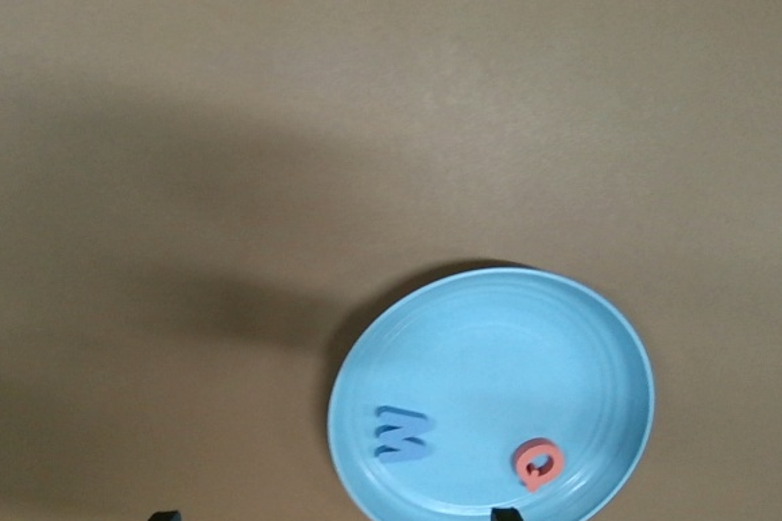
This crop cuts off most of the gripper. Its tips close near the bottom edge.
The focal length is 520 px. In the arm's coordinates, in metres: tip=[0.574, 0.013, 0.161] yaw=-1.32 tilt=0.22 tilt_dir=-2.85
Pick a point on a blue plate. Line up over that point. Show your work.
Blue plate: pixel (506, 363)
Spot straight below the gripper: (348, 337)
Offset right in the picture ≈ 0.096 m
Offset up in the picture ≈ -0.019 m
Picture right, in the arm's axes = (cos(yaw), sin(yaw)) = (cos(-1.32), sin(-1.32)) = (0.248, -0.969)
Picture up, in the arm's axes = (-sin(yaw), cos(yaw)) = (0.969, 0.248)
Move = offset right × picture right + offset up × picture up = 0.096 × (0.248, -0.969) + (-0.019) × (0.969, 0.248) = (0.005, -0.098) m
Target = tip + move = (0.574, 0.013) + (0.005, -0.098) = (0.579, -0.085) m
Distance to move = √(0.005² + (-0.098)²) = 0.098 m
Lined up before the move (within 0.02 m)? 0.098 ≥ 0.02, so no
